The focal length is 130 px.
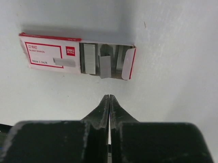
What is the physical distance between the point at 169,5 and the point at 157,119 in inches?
5.73

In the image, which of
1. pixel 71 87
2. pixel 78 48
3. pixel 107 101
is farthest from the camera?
pixel 71 87

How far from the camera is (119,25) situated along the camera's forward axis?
132 millimetres

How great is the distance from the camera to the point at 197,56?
0.455ft

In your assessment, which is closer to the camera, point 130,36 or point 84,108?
point 130,36

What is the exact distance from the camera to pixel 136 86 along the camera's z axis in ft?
0.552

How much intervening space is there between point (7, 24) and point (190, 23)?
191 mm

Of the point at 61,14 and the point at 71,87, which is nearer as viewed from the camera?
the point at 61,14

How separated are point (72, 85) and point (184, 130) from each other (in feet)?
0.537

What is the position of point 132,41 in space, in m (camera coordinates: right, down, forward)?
(0.023, -0.043, 0.139)

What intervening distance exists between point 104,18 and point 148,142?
0.127 meters

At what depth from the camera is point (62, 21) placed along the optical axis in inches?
5.40

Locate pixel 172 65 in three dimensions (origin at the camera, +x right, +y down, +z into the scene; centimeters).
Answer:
(6.9, -1.9, 14.7)

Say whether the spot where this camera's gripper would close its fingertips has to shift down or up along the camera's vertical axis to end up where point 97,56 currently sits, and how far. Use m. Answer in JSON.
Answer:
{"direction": "up", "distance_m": 0.045}

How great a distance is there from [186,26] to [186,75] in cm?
5.5

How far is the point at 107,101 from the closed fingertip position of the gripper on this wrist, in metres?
0.032

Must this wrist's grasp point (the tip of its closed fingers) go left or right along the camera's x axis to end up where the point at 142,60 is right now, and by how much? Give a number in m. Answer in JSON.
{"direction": "right", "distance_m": 0.036}

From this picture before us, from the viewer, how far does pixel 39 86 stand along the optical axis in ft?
0.623

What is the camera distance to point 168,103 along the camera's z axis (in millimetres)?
176

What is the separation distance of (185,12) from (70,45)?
0.376ft

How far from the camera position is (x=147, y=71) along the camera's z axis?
0.509 feet

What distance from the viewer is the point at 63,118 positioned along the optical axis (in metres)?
0.222

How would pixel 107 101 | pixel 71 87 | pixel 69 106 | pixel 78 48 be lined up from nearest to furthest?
pixel 107 101 → pixel 78 48 → pixel 71 87 → pixel 69 106

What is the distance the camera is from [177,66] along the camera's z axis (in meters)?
0.147

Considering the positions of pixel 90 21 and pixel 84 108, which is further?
pixel 84 108

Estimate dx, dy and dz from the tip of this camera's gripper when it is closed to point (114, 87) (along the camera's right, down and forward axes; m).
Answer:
(0.007, -0.011, 0.024)

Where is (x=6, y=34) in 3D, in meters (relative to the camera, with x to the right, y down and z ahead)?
(-0.121, -0.056, 0.153)
